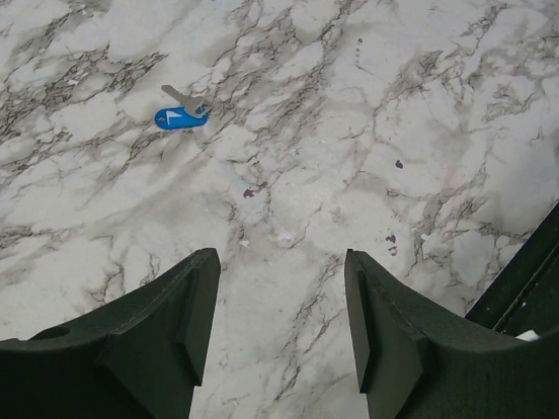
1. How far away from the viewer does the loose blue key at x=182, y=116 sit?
About 14.8 inches.
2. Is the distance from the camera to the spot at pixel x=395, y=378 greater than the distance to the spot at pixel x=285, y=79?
Nope.
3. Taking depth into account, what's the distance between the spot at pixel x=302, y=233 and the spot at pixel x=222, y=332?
About 4.2 inches.
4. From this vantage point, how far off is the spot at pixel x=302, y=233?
About 13.8 inches.
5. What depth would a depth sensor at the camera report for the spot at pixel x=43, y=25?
About 15.6 inches.
